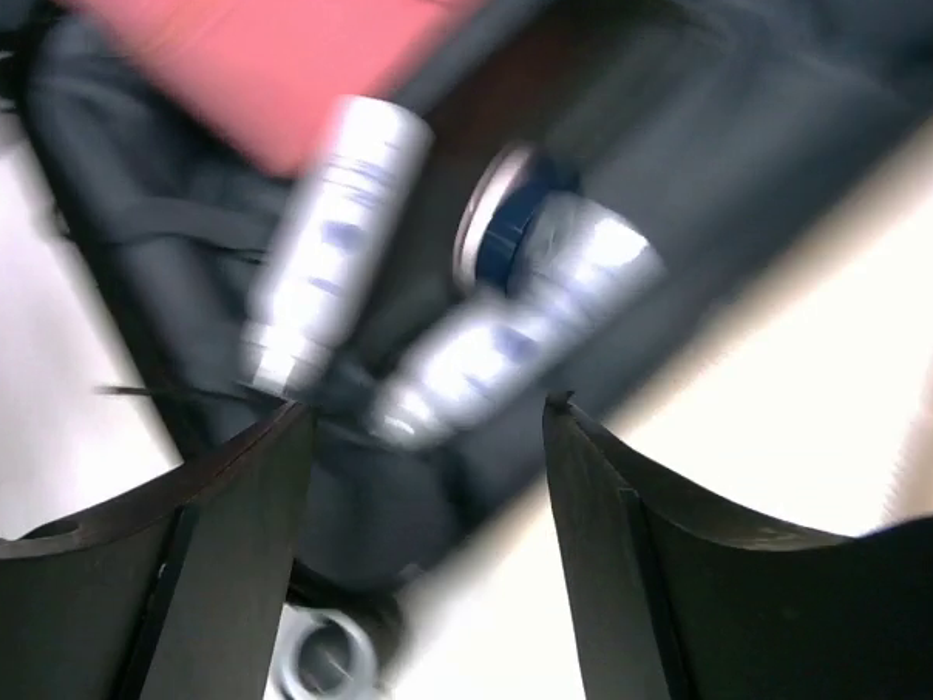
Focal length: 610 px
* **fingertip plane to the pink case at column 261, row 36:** 21 cm
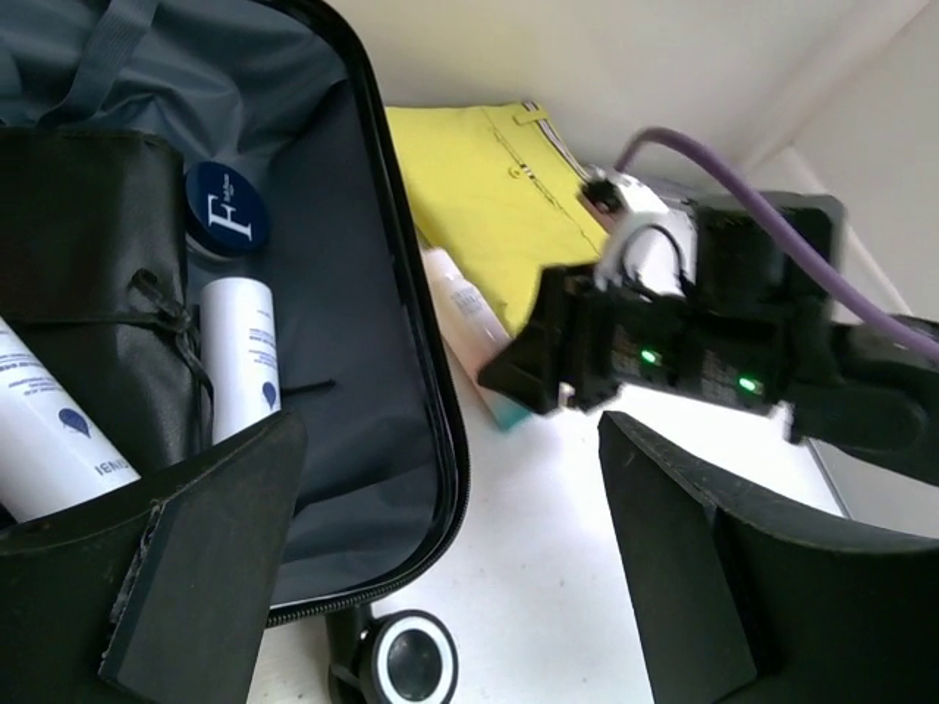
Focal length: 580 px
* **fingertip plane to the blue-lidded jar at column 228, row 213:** 23 cm
